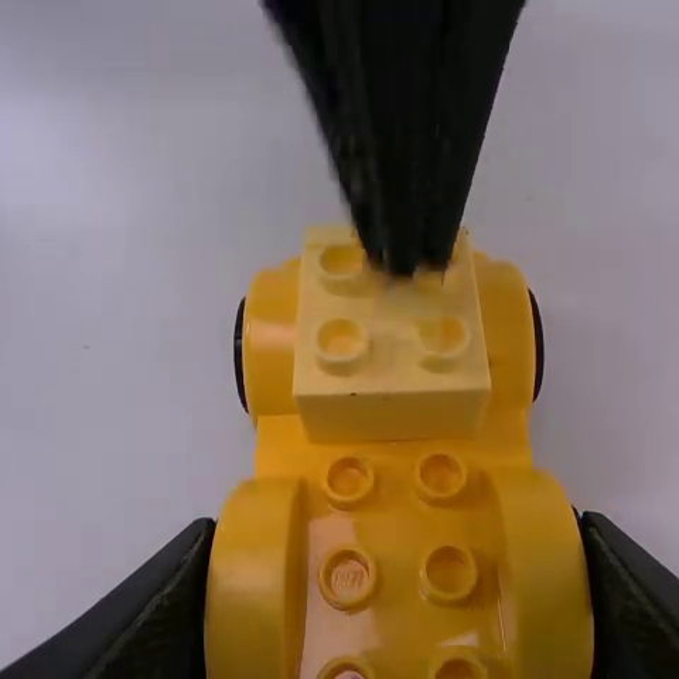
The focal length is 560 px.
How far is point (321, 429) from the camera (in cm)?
9.3
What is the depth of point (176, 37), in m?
0.23
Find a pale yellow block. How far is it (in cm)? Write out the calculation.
Pixel: (391, 352)
Edge pixels: (296, 334), (483, 334)
Size in the image = 483 - 296 = 187 px
Real size: about 3.0 cm
Distance from the camera = focal length * real size / size in the image = 560 * 3.0 / 187 = 9.0 cm
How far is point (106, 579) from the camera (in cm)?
10.9
